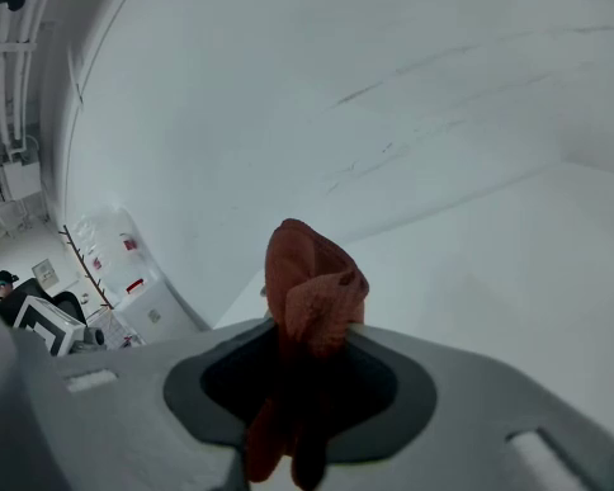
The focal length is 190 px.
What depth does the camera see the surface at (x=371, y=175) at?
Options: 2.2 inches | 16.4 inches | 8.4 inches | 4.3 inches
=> 16.4 inches
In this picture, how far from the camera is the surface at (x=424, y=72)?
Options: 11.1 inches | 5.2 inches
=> 11.1 inches
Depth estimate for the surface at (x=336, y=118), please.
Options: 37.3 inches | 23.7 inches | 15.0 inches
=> 15.0 inches
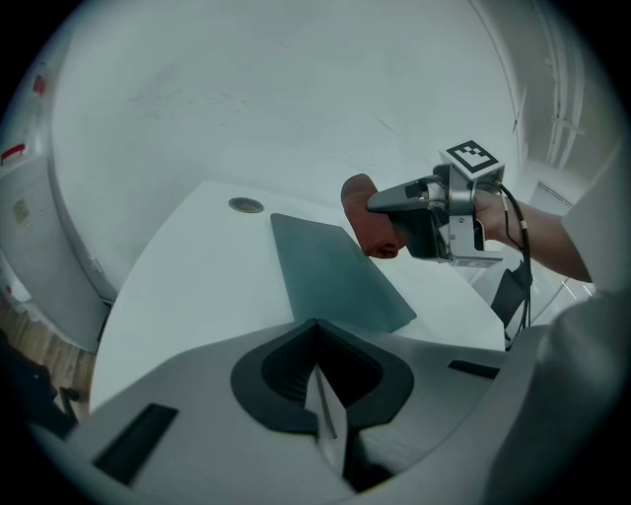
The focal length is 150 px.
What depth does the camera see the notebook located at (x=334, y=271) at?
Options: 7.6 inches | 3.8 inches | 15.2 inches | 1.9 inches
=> 7.6 inches
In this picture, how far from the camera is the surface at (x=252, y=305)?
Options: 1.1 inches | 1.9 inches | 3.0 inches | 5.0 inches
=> 5.0 inches
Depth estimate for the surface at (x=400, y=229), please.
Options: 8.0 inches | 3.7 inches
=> 8.0 inches
